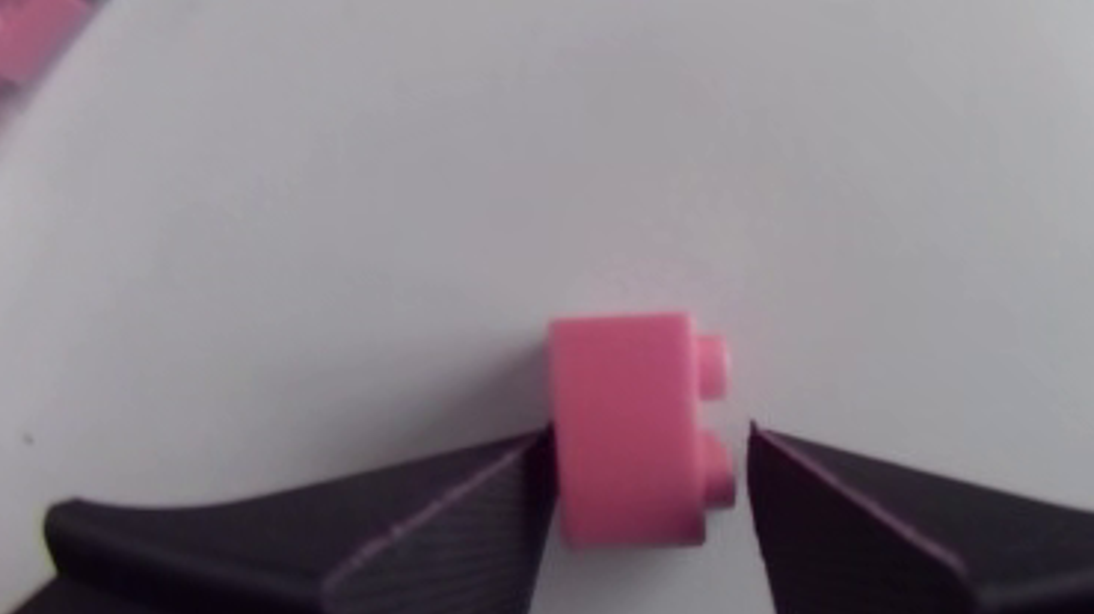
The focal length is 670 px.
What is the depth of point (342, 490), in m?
0.064
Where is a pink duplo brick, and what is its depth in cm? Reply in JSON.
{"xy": [635, 366], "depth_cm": 8.5}
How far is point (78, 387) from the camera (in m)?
0.117
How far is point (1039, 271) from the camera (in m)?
0.118
